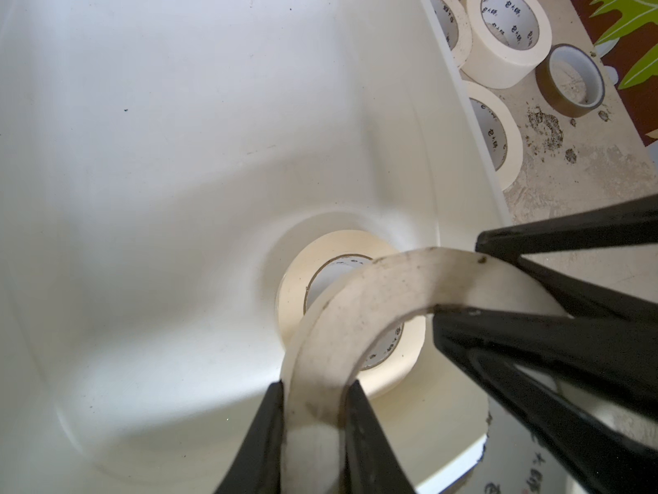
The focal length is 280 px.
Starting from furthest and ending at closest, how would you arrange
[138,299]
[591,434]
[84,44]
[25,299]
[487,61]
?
1. [487,61]
2. [84,44]
3. [138,299]
4. [25,299]
5. [591,434]

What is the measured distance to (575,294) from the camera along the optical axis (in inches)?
4.04

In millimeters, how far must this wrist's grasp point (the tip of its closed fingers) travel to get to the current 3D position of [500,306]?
69

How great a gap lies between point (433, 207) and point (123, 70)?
11.74 inches

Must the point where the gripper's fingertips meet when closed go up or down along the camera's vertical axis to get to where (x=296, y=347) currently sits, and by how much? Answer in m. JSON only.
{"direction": "up", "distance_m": 0.019}

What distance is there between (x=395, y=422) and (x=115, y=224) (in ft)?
0.829

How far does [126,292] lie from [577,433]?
0.256m

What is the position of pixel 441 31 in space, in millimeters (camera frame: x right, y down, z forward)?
(86, -155, 215)

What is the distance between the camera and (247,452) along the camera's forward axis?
6.5cm

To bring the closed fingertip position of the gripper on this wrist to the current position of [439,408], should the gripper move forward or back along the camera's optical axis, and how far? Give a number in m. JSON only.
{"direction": "forward", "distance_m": 0.097}

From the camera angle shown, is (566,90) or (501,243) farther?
(566,90)

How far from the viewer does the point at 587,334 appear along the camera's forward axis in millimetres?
64

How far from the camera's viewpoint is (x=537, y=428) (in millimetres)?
81

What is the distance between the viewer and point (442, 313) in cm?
9.2

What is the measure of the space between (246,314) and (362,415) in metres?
0.166

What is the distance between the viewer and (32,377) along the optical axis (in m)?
0.157

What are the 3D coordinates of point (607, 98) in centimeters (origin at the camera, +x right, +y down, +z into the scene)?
(38.4, -19.3, 39.8)

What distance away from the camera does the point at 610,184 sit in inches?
14.39

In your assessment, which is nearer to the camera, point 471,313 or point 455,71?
point 471,313

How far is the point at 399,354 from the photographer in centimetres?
21.3

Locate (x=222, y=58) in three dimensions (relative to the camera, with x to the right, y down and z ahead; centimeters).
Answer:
(-10.4, -17.2, 26.3)

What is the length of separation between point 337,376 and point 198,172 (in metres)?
0.215

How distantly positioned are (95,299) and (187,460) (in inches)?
5.04

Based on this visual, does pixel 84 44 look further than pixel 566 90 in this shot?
No

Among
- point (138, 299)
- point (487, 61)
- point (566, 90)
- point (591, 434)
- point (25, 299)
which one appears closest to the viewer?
point (591, 434)

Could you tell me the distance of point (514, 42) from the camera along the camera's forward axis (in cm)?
36.5

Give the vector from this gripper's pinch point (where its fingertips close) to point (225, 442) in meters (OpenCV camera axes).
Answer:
(-0.071, 0.084, 0.104)
